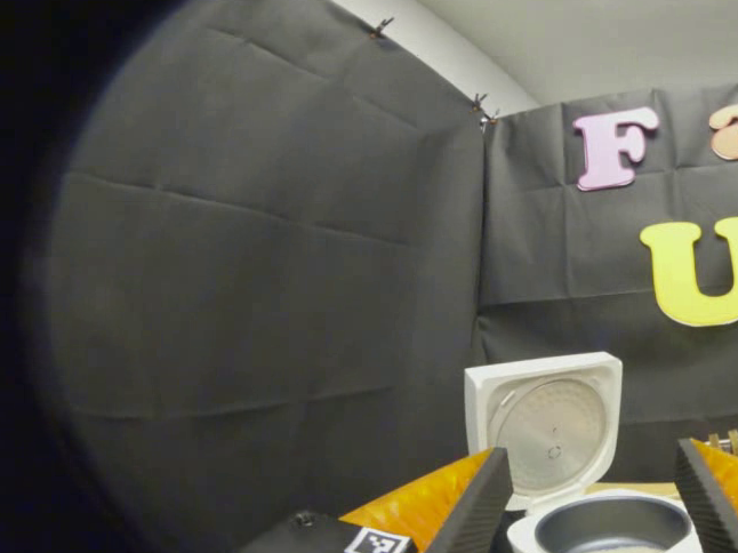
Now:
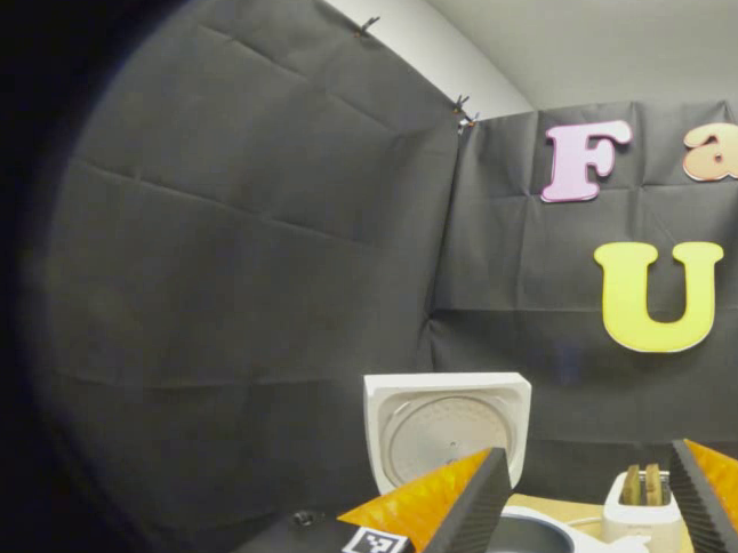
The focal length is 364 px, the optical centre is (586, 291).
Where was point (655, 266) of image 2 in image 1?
[700, 243]
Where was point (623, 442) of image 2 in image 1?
[686, 418]
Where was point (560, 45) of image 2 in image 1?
[558, 38]
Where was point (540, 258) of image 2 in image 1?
[586, 245]
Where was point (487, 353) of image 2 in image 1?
[539, 343]
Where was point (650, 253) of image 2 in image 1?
[694, 230]
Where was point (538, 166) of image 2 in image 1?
[570, 156]
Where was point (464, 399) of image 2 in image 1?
[564, 382]
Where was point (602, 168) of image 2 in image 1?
[635, 154]
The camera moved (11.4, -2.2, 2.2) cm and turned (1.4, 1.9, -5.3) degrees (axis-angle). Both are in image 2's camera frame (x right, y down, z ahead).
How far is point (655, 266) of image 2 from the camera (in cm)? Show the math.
Same point in image 1: (700, 243)
Lens distortion: too large to triangulate
Estimated depth ≈ 99.8 cm
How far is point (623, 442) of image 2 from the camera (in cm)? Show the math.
Same point in image 1: (686, 418)
Lens distortion: too large to triangulate
Estimated depth ≈ 91.4 cm
